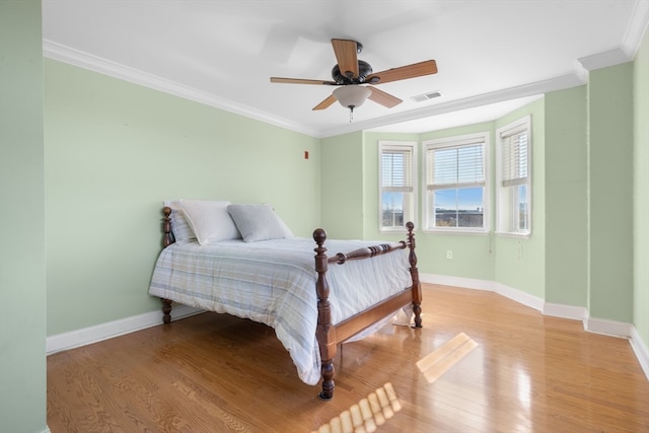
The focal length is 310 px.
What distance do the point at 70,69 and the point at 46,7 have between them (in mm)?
630

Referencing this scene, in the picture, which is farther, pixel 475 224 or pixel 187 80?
pixel 475 224

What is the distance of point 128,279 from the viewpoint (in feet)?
9.50

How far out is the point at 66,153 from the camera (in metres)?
2.51

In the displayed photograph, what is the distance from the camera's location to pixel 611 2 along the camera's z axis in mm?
2027

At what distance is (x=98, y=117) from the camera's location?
2699mm

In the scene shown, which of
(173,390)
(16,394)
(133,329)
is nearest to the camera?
(16,394)

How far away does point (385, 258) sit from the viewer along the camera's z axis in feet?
8.57

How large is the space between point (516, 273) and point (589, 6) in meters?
2.84

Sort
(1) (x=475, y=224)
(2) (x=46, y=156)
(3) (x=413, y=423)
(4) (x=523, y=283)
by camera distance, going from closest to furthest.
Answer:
(3) (x=413, y=423) < (2) (x=46, y=156) < (4) (x=523, y=283) < (1) (x=475, y=224)

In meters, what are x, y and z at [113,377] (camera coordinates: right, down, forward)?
(-1.40, 1.07, 2.05)

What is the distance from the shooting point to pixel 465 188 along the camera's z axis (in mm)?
4523

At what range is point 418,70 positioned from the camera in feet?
7.18

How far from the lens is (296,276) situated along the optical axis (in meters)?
1.94

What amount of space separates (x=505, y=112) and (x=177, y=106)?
389 cm

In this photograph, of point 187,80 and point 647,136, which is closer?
point 647,136

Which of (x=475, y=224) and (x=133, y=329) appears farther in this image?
(x=475, y=224)

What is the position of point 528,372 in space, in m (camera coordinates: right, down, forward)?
(1.36, 1.04, 2.06)

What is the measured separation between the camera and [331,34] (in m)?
2.34

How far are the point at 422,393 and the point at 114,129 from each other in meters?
3.22

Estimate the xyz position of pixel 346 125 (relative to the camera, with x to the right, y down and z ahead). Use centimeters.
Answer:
(33, -139, 473)

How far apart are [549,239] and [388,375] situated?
2.40 meters

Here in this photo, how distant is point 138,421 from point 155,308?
1.65 metres
